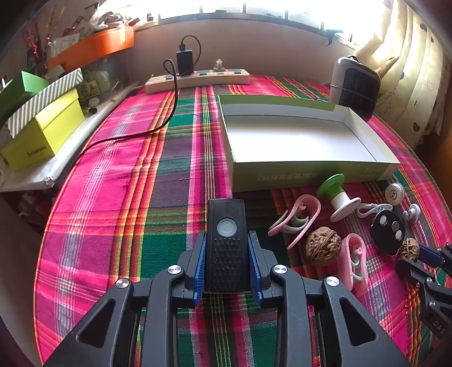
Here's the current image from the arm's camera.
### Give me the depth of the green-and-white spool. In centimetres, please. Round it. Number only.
13

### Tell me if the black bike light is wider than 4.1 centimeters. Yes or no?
no

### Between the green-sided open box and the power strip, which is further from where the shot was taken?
power strip

